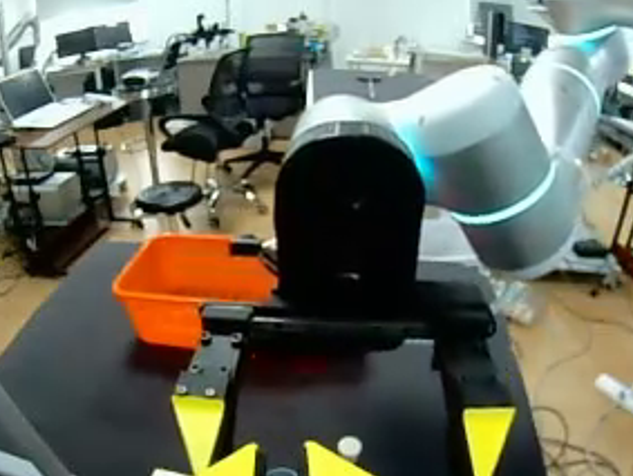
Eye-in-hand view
Please report the distance between the lens and the point at 580,445. Reply in plain English. Answer: Estimated at 1.26 metres.
Please report the distance between the lens and the point at 289,3. Reply in plain English. Answer: Estimated at 4.60 metres.
Please report the distance between the lens and the point at 175,425. Reply in plain English. Answer: Estimated at 0.47 metres.
Please report the distance between the lens and the point at 526,166. Reply in plain English. Answer: Estimated at 0.33 metres.
Please report the distance between the lens and the point at 182,14. Reply in plain English. Answer: Estimated at 4.93 metres.
Please report the distance between the lens and the point at 139,137. Reply in plain English. Answer: Estimated at 4.15 metres.
Estimate the camera's range to the point at 602,217. Reply in plain English. Answer: 2.83 metres, roughly.
How far are the point at 580,445 and the point at 175,425 from each other? Reply in plain English. Answer: About 1.36 metres apart.
